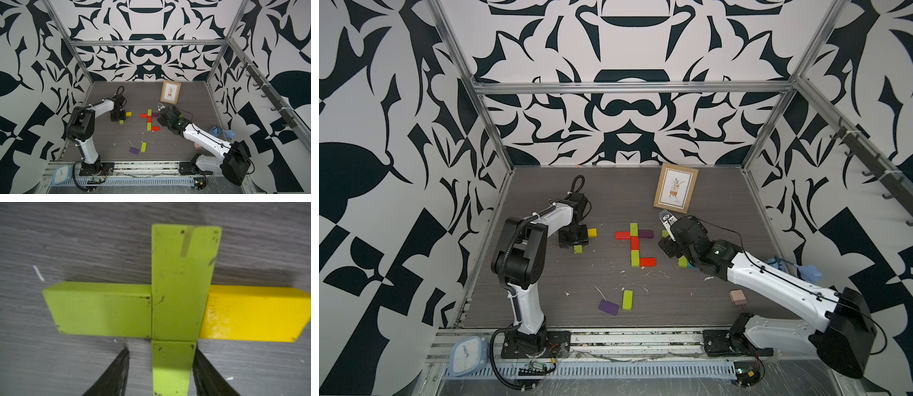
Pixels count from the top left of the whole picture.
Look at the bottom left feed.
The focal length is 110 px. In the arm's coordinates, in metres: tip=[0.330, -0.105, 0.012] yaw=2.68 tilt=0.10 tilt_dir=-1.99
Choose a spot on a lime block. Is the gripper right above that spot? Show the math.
Lime block: at (172, 366)
Where the gripper would land: (158, 356)
Offset right in the image ≈ 0.009 m
Offset up in the image ≈ 0.010 m, ignoring height (the point only appears below the landing spot because of the viewpoint)
Image right, in the arm's axes = (cos(yaw), sin(yaw)) = (cos(2.68), sin(2.68)) = (-0.895, 0.445)
Image up, in the arm's axes = (-sin(yaw), cos(yaw)) = (-0.445, -0.895)
Move = offset right × image right + offset up × image up = 0.009 × (-0.895, 0.445) + 0.010 × (-0.445, -0.895) = (-0.013, -0.005) m
New position = tip + move = (0.330, -0.105) + (-0.013, -0.005) = (0.317, -0.110) m
Length of the move = √((-0.013)² + (-0.005)²) = 0.014 m
Lined up (within 0.02 m)? 0.014 < 0.02, so yes
